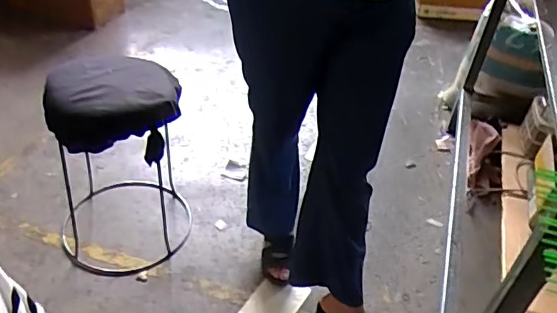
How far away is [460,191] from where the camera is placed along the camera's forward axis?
1562 millimetres

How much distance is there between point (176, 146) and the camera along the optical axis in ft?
6.628

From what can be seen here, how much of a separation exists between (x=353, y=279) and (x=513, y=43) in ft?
3.546

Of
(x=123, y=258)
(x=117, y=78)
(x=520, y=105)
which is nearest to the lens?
(x=117, y=78)

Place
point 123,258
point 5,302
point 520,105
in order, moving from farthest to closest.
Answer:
point 520,105 → point 123,258 → point 5,302

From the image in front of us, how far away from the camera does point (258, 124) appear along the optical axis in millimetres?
1281

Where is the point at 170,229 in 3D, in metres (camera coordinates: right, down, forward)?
(-0.334, 0.224, 1.606)

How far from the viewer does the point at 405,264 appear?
5.112 feet

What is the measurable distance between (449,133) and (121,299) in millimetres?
1366

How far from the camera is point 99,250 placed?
1.505 meters

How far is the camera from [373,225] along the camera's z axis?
167.1 centimetres

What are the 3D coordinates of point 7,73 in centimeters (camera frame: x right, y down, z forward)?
(-114.7, -35.2, 220.4)

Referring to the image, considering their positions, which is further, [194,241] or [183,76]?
[183,76]

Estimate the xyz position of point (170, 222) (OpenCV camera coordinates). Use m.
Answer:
(-0.345, 0.211, 1.662)

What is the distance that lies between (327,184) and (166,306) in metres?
0.535

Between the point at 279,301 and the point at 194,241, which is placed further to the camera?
the point at 194,241

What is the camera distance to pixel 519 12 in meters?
1.813

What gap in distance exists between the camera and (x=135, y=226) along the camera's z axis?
1633 mm

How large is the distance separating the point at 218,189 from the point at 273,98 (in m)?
0.762

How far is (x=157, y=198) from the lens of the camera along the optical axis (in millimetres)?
1758

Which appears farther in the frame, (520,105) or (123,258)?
(520,105)

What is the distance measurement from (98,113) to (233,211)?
26.79 inches

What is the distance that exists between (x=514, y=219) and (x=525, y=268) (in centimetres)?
99.0
